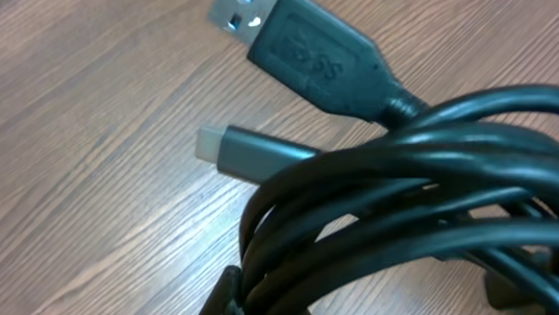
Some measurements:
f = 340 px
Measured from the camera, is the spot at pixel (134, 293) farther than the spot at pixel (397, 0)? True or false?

False

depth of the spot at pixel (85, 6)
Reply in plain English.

Relative to the camera, the spot at pixel (85, 6) sits at a depth of 46.6 centimetres.

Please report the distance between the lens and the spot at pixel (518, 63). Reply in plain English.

The spot at pixel (518, 63) lies at roughly 51.0 centimetres from the camera.

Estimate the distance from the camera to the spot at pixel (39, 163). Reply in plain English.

Seen from the camera, the spot at pixel (39, 163) lies at a depth of 39.0 centimetres.

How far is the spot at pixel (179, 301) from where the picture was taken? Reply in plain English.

The distance between the lens and the spot at pixel (179, 301) is 35.9 centimetres.

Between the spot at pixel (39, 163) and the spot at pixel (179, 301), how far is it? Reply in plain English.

The spot at pixel (179, 301) and the spot at pixel (39, 163) are 23.6 centimetres apart.

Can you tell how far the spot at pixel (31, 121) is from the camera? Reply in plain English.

The spot at pixel (31, 121) has a depth from the camera of 40.5 centimetres.

